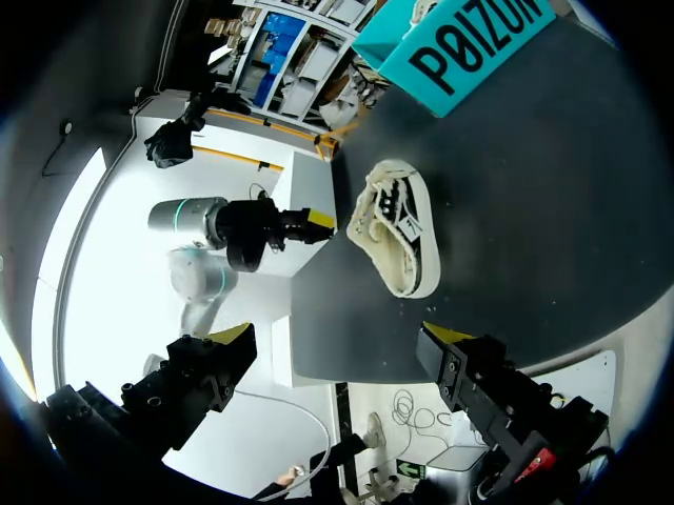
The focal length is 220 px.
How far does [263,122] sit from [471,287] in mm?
2236

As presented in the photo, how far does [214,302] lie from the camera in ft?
1.46

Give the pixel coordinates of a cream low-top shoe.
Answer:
[401,237]

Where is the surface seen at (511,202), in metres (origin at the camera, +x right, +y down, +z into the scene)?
(0.218, -0.060, 0.215)

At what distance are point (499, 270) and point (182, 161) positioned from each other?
68.50 inches

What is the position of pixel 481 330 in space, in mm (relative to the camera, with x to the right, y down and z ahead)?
(180, 103, 225)

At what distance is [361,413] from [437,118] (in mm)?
1870

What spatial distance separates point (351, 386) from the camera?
158.8 cm

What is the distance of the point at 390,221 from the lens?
0.29m

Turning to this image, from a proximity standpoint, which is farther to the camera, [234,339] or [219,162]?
[219,162]

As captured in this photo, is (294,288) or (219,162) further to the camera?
(219,162)

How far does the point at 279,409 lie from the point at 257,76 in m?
3.49

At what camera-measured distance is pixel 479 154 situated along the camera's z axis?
0.851ft

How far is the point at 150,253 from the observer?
1261 mm

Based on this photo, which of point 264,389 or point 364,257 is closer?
point 364,257

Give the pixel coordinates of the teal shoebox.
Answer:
(462, 48)

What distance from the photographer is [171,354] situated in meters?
0.06

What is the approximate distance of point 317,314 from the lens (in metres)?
0.63

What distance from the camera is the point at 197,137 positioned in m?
1.72
